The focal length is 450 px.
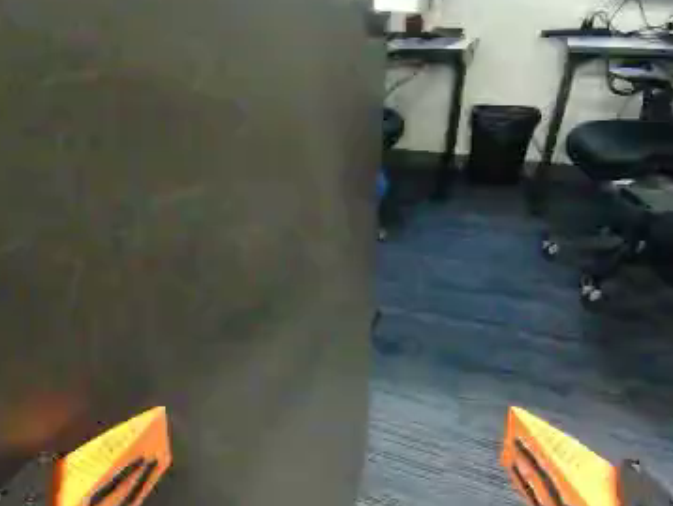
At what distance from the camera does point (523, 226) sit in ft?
7.578

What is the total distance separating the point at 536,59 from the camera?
265.8cm

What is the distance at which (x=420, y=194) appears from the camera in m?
2.712

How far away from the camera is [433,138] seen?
307.0 cm

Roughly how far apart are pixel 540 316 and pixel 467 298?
27.1cm

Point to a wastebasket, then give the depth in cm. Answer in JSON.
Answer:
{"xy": [502, 147], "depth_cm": 270.8}

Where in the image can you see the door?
(140, 151)

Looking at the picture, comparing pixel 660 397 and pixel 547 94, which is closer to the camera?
pixel 660 397

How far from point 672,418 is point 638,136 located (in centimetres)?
98.9

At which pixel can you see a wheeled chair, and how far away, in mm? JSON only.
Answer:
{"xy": [657, 151], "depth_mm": 1533}

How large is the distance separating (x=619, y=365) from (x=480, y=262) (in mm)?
726

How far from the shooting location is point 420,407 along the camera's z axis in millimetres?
1270

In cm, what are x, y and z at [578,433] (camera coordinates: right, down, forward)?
(66.2, 49.5, 118.1)

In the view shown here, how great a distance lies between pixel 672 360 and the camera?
4.689ft

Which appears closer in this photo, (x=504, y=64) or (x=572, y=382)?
(x=572, y=382)

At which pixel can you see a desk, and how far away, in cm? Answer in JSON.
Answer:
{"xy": [630, 42], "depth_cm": 219.9}

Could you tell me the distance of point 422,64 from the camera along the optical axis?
2909 mm

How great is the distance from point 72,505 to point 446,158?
3008 millimetres

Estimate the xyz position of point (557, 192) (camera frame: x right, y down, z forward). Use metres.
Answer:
(1.264, -0.331, 2.679)

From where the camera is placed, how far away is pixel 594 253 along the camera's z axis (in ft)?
6.721

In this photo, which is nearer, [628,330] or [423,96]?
[628,330]
